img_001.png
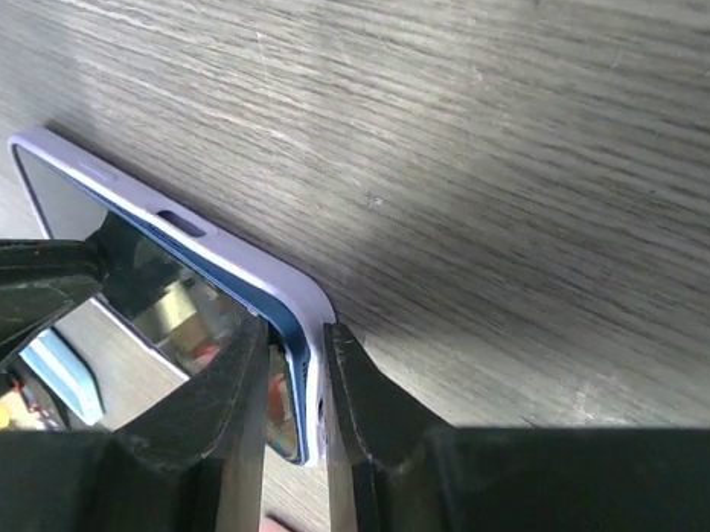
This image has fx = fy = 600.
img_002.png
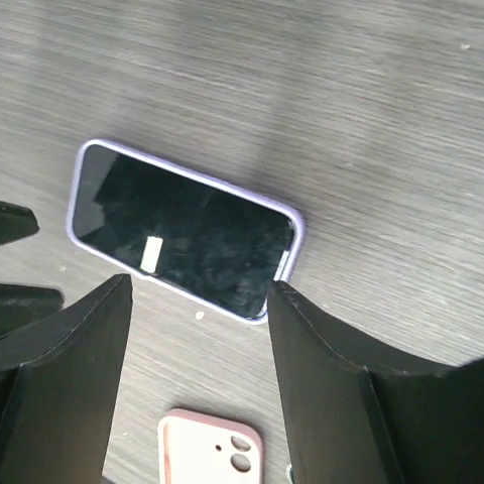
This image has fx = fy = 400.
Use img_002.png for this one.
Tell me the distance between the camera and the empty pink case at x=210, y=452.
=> 287 mm
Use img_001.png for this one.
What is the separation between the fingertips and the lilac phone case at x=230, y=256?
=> 27 mm
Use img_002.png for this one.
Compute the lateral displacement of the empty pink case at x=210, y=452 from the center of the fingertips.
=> right 7 mm
